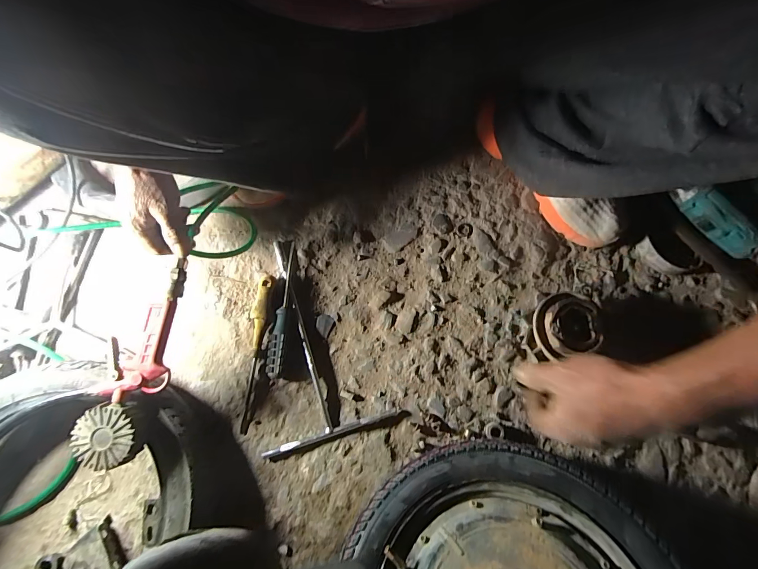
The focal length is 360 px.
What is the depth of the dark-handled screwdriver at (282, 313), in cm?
51.5
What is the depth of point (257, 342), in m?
0.49
